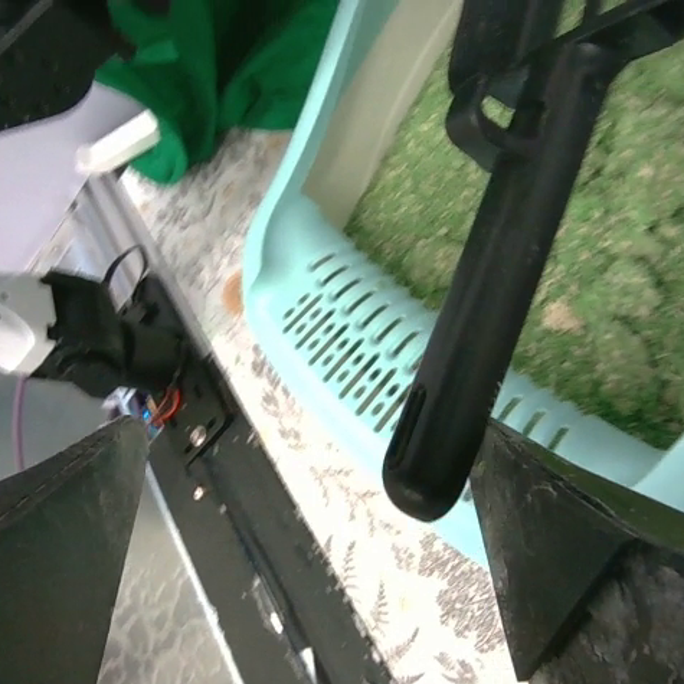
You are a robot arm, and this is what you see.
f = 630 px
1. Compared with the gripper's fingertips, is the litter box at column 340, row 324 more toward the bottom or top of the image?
The litter box at column 340, row 324 is closer to the top edge than the gripper's fingertips.
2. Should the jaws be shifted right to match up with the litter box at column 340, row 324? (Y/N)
Y
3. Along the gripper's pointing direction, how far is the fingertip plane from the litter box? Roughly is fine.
154 millimeters or so.
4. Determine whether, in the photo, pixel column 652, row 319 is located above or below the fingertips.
Pixel column 652, row 319 appears above the fingertips in the photo.
